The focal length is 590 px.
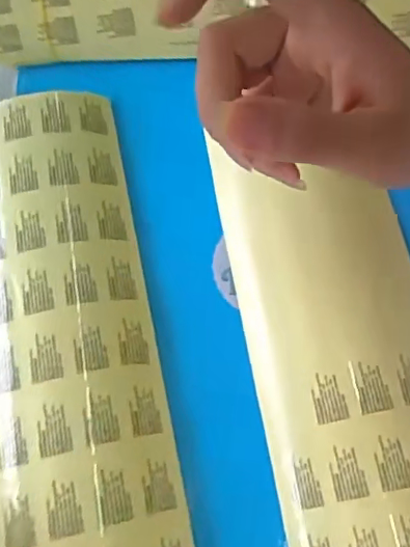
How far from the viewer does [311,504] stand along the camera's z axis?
0.291m

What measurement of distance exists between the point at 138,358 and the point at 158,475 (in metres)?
0.062

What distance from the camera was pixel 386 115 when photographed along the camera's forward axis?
204 mm

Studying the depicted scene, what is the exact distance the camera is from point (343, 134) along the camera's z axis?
0.647 ft

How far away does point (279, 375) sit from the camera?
31.1 cm

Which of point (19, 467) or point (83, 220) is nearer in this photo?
point (19, 467)

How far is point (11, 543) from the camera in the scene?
0.291m

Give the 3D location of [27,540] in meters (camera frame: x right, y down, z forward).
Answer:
(-0.083, 0.126, 0.287)

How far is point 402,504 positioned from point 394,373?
0.064 meters

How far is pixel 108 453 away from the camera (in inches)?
11.75

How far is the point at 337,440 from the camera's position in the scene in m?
0.293

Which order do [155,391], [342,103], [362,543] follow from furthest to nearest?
[155,391]
[362,543]
[342,103]

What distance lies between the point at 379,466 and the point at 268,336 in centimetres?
8.6

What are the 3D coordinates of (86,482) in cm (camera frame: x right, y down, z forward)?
(-5.7, 10.1, 29.2)

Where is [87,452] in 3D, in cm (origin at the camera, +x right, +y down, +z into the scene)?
(-5.7, 8.8, 29.7)

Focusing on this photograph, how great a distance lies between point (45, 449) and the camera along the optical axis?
29.9cm

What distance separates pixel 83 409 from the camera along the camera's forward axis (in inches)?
11.99

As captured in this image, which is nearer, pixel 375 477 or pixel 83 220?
pixel 375 477

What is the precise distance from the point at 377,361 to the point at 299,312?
4.8 centimetres

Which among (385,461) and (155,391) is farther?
(155,391)

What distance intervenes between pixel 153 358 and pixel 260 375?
6.0cm

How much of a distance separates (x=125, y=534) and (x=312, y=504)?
0.092 meters

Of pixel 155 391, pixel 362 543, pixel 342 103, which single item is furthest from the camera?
pixel 155 391
